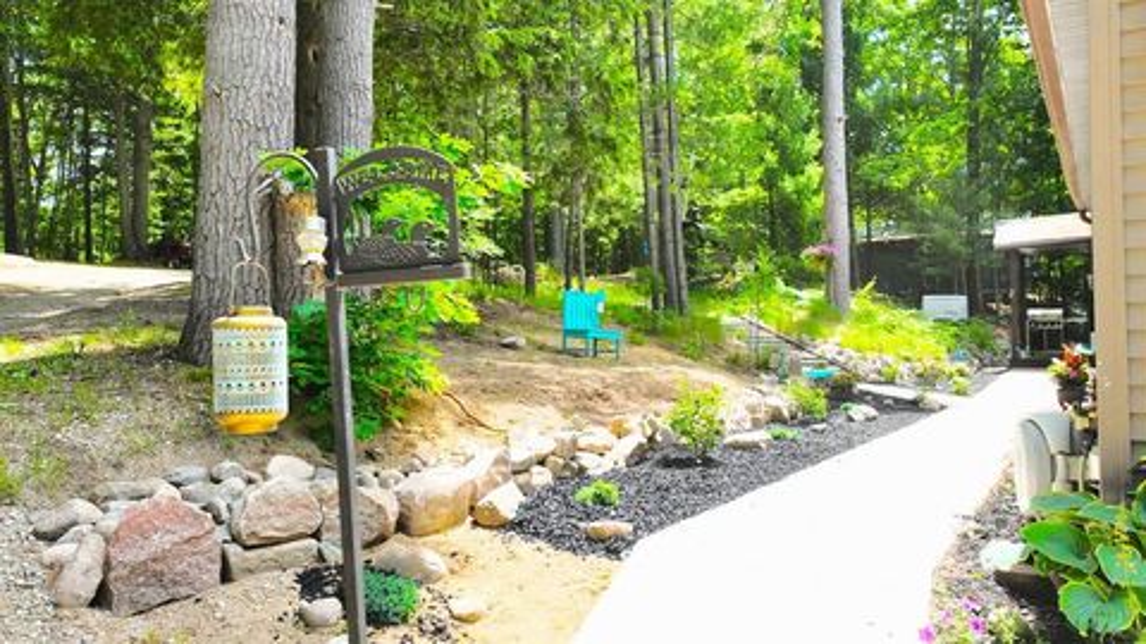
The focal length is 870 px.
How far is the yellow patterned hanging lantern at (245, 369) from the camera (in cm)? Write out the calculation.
Edges: (250, 305), (250, 434)
True size: about 31.1 cm
Apparent size = 434 - 305 = 129 px
Distance = focal length * true size / apparent size = 870 * 31.1 / 129 = 209.7 cm
